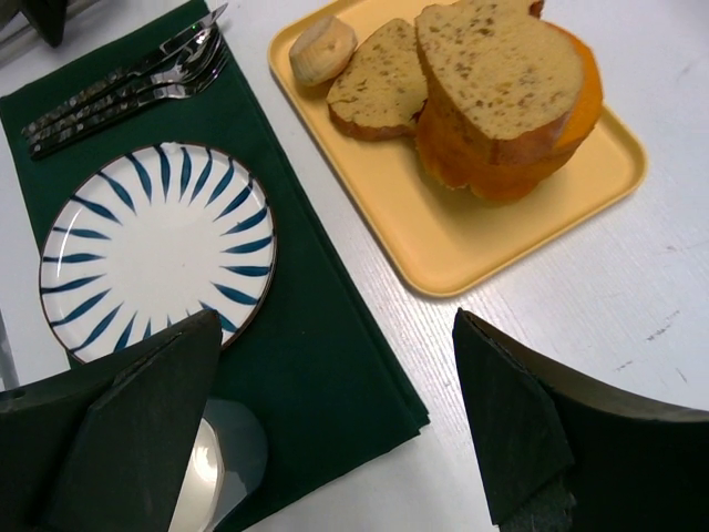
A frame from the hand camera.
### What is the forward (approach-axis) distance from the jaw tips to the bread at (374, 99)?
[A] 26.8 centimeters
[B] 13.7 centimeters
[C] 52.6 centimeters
A

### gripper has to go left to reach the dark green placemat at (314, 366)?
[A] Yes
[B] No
A

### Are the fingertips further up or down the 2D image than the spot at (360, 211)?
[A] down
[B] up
A

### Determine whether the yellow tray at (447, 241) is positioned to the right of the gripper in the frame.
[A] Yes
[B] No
A

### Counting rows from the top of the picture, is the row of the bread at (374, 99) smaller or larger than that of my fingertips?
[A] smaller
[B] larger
A

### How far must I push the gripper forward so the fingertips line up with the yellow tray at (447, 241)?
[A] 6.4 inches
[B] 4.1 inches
A

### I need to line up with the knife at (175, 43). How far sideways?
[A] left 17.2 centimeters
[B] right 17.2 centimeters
A

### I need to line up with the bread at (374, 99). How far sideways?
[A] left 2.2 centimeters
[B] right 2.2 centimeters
B

